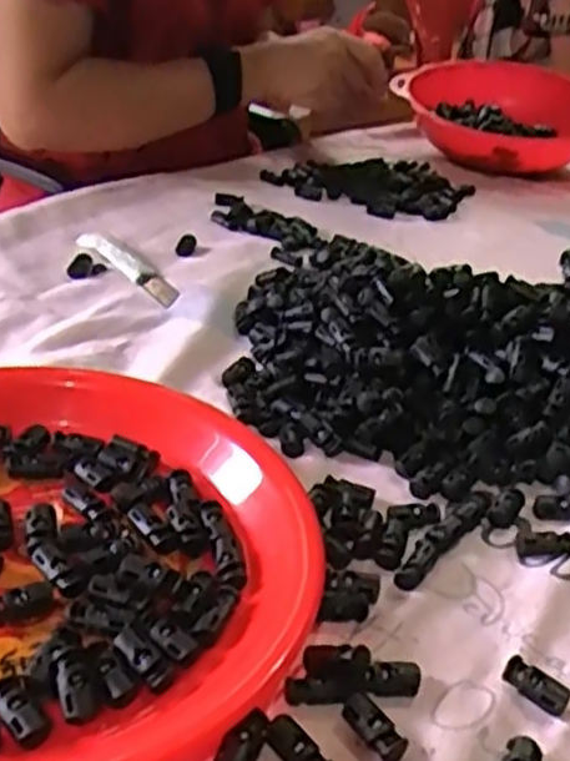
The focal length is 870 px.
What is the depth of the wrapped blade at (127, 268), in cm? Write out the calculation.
Opposite edges: (85, 233), (177, 299)
Physical size ≈ 8.5 cm
Apparent size = √((177 - 85)² + (299 - 233)²) = 113 px
Distance from the camera = focal length · physical size / apparent size = 870 · 8.5 / 113 = 65.4 cm
